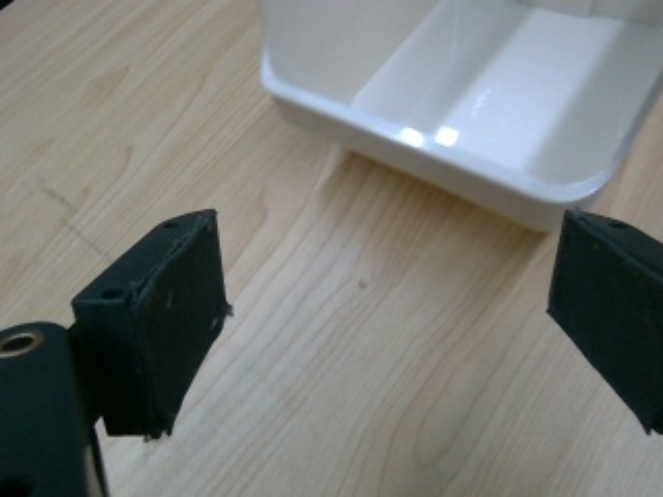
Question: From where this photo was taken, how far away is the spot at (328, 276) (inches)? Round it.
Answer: 8 in

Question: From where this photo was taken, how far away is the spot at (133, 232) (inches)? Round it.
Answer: 10 in

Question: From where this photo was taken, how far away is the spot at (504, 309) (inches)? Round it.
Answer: 7 in

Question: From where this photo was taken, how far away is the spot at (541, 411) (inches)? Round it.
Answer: 6 in

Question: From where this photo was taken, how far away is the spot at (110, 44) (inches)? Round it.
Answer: 13 in

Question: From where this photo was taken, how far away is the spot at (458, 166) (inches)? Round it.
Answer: 6 in

